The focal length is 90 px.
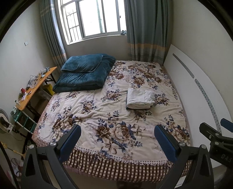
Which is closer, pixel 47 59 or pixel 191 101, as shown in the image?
pixel 191 101

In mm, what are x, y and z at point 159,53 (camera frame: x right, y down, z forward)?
(841, -901, 1463)

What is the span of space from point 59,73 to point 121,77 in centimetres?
199.2

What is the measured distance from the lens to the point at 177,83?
1.071 m

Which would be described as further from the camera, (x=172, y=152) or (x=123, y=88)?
(x=123, y=88)

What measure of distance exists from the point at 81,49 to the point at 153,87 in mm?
1836

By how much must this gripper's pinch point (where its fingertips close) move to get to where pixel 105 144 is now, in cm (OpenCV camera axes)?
(-9.7, 35.1, 55.0)

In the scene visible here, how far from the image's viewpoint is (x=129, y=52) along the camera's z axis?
1.646 m

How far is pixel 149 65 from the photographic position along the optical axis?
149.0cm

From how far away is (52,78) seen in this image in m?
1.532

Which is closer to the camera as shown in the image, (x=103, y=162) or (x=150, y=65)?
(x=103, y=162)

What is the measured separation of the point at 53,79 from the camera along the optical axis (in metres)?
1.577

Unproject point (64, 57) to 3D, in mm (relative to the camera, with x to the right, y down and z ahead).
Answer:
(-1359, -1046, 1814)

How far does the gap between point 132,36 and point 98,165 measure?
1915 millimetres

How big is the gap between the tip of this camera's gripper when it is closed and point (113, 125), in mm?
710

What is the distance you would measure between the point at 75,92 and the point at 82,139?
0.695 meters

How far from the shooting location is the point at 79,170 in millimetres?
501

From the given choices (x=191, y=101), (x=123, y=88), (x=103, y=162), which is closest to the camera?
(x=103, y=162)

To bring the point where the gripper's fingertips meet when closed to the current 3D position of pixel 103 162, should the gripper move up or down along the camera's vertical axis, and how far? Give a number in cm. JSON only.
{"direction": "down", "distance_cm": 47.1}

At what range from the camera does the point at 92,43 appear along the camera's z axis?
167.9 cm

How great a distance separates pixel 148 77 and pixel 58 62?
224.7 centimetres

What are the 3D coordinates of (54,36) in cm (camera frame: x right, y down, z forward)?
(-147.7, -146.0, 130.0)

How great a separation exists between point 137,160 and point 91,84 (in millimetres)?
998

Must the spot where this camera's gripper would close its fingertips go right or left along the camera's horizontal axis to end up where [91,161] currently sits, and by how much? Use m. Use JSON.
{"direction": "left", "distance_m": 0.207}

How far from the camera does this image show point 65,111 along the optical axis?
94.0 cm

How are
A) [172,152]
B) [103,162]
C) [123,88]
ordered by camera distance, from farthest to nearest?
1. [123,88]
2. [103,162]
3. [172,152]

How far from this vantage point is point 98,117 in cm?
86.6
